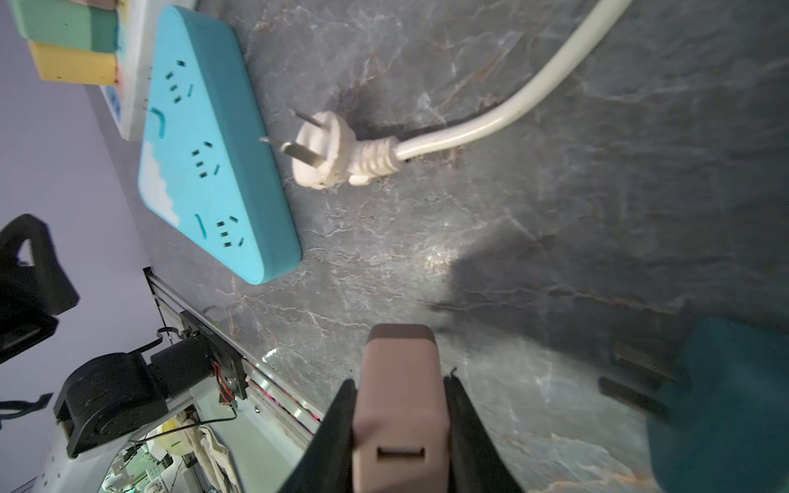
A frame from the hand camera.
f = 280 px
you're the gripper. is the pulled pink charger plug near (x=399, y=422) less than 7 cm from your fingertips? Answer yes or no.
yes
